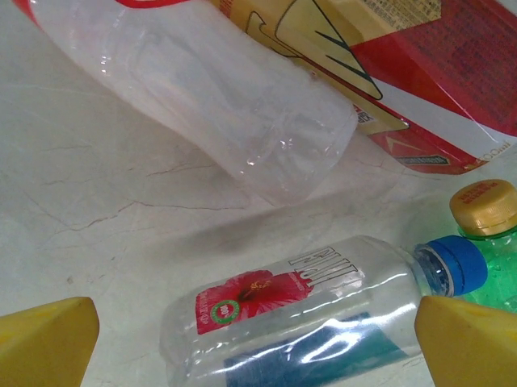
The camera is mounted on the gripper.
how much do we shift the wrist sideways to center the fingers on the green bottle @ <483, 207>
Measure in centimetres.
=> 11.2 centimetres right.
Could you estimate how far the blue cap @ <464, 260> is from the fingertips of the gripper? Measure in centimetres.
=> 12.2 centimetres.
If the end effector travels 10 centimetres straight along where it's pointed, does it stop short of the green bottle @ <483, 207>? Reply YES or NO.
=> NO.
